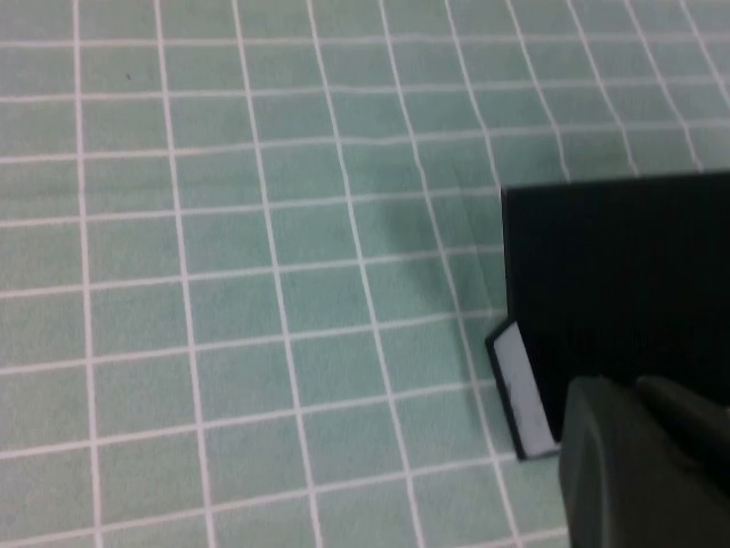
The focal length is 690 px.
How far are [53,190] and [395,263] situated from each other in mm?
182

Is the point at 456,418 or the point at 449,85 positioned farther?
the point at 449,85

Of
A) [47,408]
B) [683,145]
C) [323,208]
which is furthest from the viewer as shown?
[683,145]

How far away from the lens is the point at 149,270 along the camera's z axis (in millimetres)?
349

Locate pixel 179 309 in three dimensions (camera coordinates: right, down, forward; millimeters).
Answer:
(-90, 13, 343)

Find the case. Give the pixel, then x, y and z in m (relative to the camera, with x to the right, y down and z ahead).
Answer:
(616, 275), at (0.120, -0.004, 0.325)

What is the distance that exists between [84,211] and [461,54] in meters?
0.249

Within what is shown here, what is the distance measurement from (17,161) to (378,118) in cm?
19.9

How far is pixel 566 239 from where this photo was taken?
0.323 meters

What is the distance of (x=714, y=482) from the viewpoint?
7.8cm

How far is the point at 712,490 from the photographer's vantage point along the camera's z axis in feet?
0.249

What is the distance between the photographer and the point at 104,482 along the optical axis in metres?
0.304

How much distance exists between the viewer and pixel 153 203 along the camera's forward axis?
0.365 meters

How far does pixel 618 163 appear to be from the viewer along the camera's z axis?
0.424 m

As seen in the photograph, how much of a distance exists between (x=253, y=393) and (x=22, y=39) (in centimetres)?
24.8

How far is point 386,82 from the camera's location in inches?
16.69

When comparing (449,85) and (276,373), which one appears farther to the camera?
(449,85)

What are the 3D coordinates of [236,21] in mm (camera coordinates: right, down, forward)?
(-77, -162, 426)
